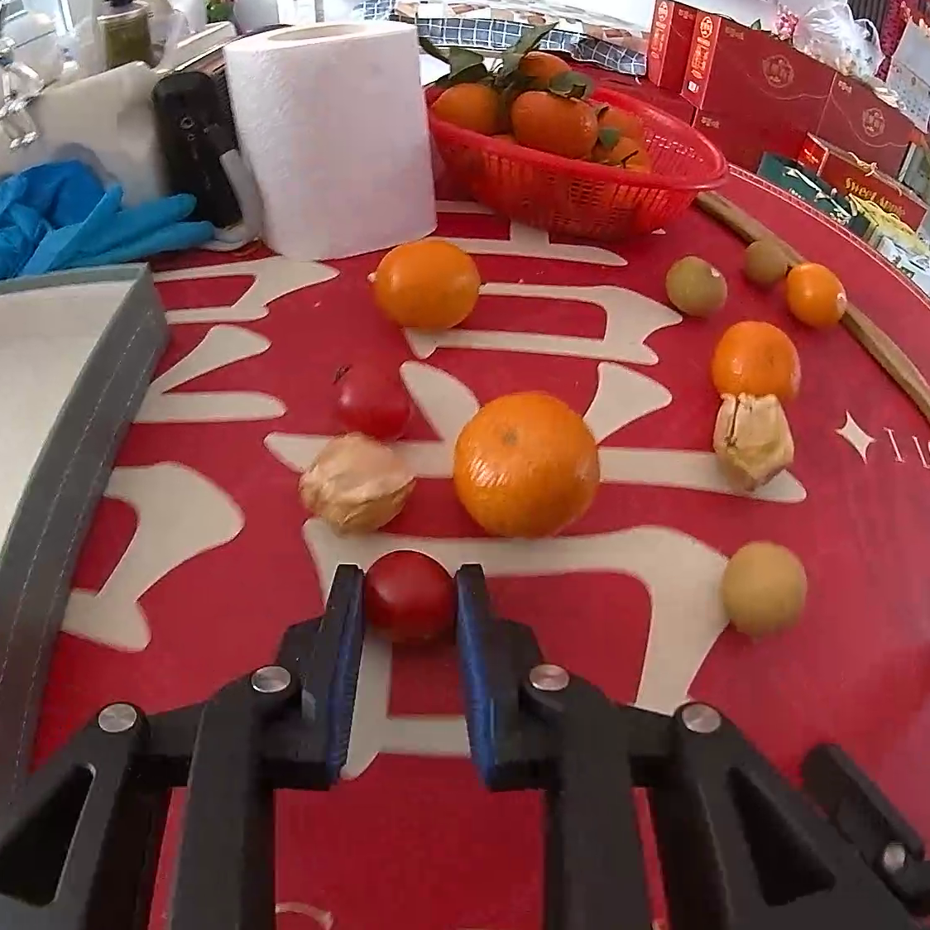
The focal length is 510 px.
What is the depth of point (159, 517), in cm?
14.2
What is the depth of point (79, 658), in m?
0.12
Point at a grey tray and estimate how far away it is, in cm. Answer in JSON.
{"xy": [31, 568], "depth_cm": 11.0}
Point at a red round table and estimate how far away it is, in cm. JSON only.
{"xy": [501, 863], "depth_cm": 8.9}
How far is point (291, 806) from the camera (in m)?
0.10
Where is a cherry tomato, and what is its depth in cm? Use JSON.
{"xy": [407, 595], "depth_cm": 11.1}
